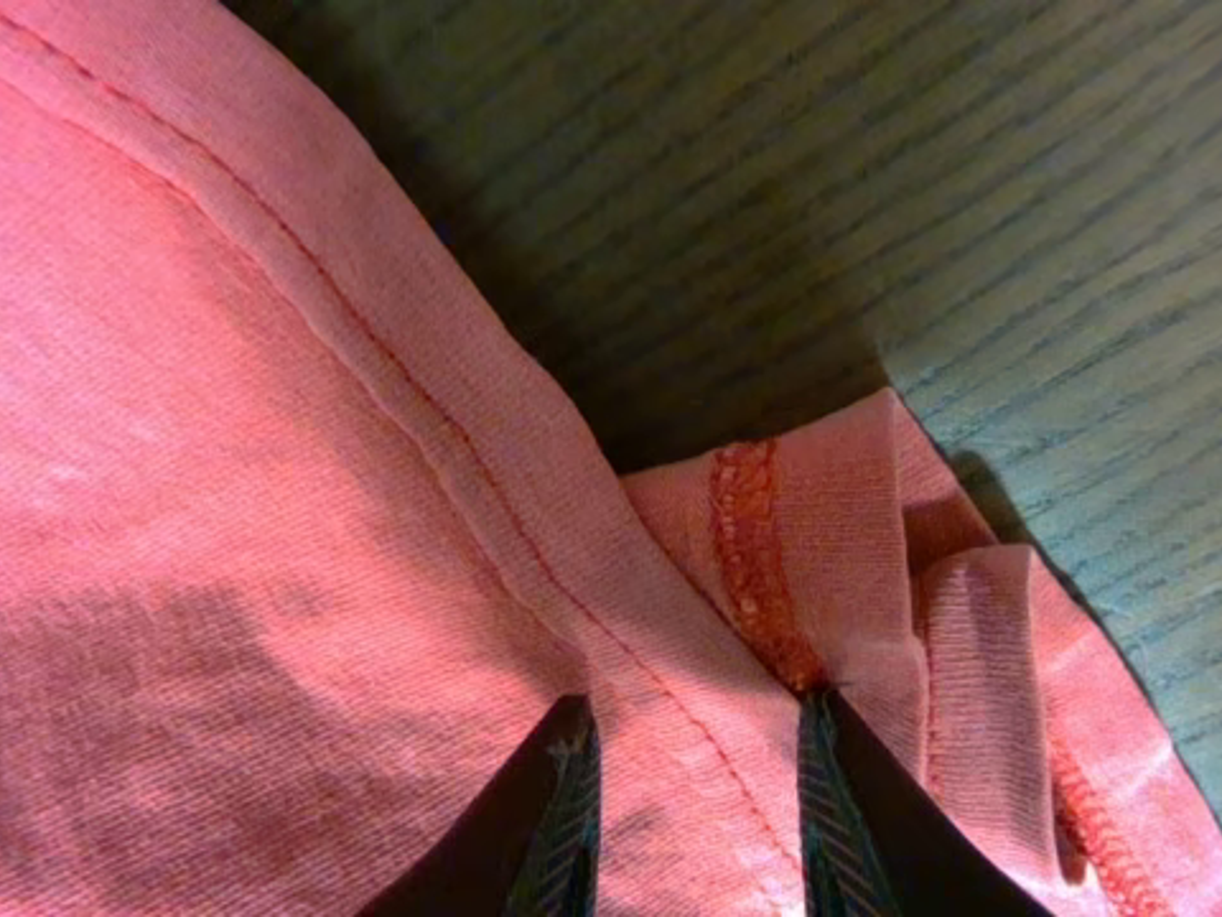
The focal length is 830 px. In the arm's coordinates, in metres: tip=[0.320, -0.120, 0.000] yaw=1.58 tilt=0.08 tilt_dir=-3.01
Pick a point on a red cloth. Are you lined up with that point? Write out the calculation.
Red cloth: pixel (278, 548)
Where the gripper would land: (691, 724)
Offset right in the image ≈ -0.050 m
Offset up in the image ≈ 0.020 m
Image right, in the arm's axes = (cos(yaw), sin(yaw)) = (cos(1.58), sin(1.58)) = (-0.009, 1.000)
Image up, in the arm's axes = (-sin(yaw), cos(yaw)) = (-1.000, -0.009)
Move = offset right * image right + offset up * image up = -0.050 * (-0.009, 1.000) + 0.020 * (-1.000, -0.009) = (-0.020, -0.050) m
New position = tip + move = (0.320, -0.120) + (-0.020, -0.050) = (0.300, -0.170) m
Distance to move = sqrt((-0.020)^2 + (-0.050)^2) = 0.054 m
Lined up (within 0.02 m)? 0.054 >= 0.02, so no
